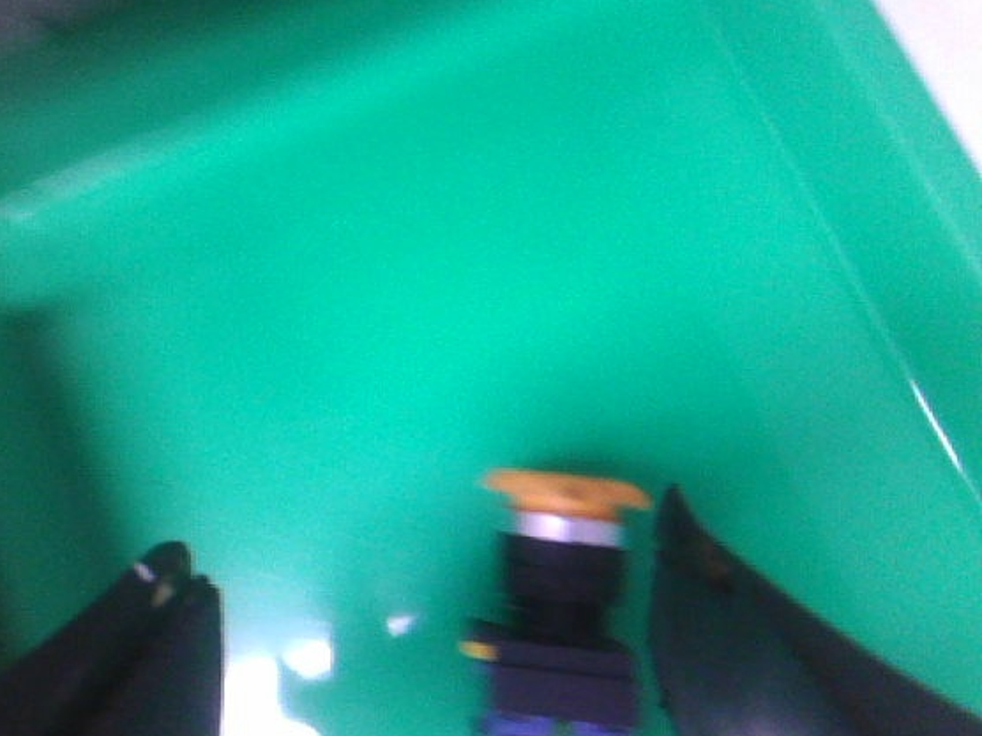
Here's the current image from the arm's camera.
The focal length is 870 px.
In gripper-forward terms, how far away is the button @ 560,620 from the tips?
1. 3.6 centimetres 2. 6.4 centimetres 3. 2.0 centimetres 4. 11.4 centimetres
2. 6.4 centimetres
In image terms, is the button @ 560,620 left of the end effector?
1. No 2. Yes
1. No
